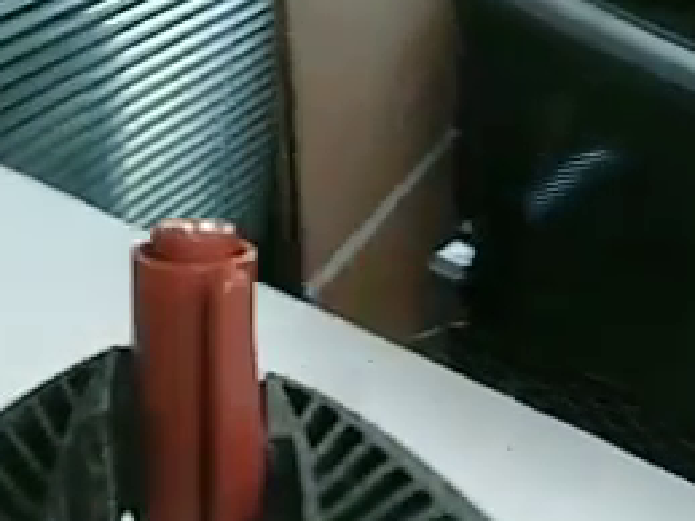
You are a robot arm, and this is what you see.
Next: the red pen at x=194, y=331 or the spot at x=162, y=46, which is closer to the camera? Answer in a sentence.

The red pen at x=194, y=331 is the nearer one.

Next: the spot at x=186, y=506 or the spot at x=358, y=178, which is closer to the camera? Answer in a sentence.

The spot at x=186, y=506 is the nearer one.

Next: the spot at x=476, y=474 or the spot at x=352, y=132, which is closer to the camera? Answer in a sentence.

The spot at x=476, y=474 is the nearer one.

